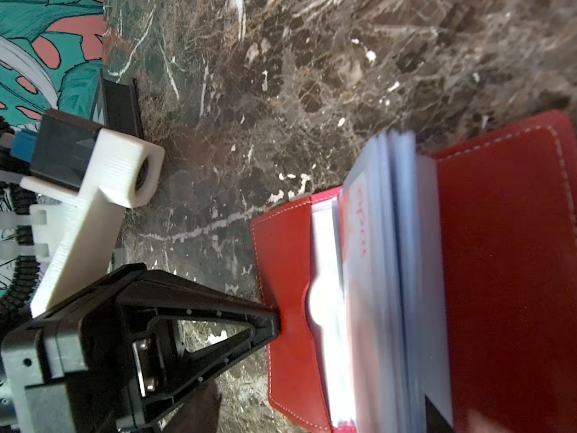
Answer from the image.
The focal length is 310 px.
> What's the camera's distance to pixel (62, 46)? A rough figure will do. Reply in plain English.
That's 57 cm.
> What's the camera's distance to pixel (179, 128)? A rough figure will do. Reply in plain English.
That's 30 cm.
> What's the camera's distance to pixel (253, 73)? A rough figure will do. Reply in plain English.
That's 21 cm.
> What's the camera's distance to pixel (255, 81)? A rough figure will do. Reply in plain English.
That's 21 cm.
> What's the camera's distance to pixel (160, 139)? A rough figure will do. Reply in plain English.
That's 34 cm.
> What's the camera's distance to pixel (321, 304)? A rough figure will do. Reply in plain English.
That's 14 cm.
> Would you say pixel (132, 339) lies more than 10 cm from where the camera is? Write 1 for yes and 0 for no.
1
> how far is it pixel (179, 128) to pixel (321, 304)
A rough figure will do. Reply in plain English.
Close to 23 cm.
